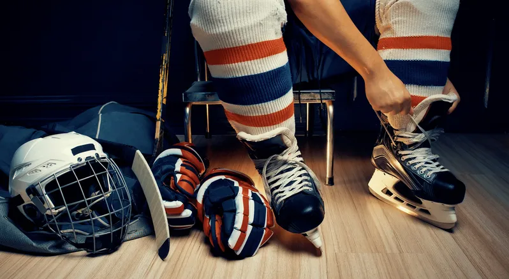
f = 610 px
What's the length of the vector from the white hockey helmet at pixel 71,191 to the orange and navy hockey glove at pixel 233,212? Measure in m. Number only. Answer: 0.387
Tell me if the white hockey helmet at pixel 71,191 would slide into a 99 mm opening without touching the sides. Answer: no
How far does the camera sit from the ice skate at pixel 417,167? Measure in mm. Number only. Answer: 1492
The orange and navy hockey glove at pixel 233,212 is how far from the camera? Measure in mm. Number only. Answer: 1375
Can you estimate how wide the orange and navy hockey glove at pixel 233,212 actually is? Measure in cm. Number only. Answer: 21.0
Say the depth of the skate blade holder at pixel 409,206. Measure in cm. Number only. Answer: 153.3
